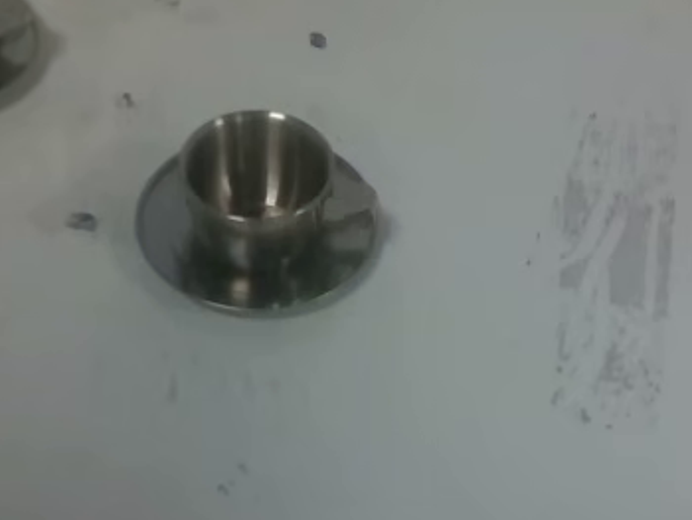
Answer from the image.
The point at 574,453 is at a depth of 41.6 centimetres.
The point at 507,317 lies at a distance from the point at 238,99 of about 16.1 centimetres.
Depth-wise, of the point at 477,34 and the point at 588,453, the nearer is the point at 588,453.
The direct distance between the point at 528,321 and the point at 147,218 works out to 15.4 centimetres.
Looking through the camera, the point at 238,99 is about 53.0 centimetres away.
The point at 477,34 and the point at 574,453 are 23.2 centimetres apart.
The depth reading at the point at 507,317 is 45.6 centimetres.
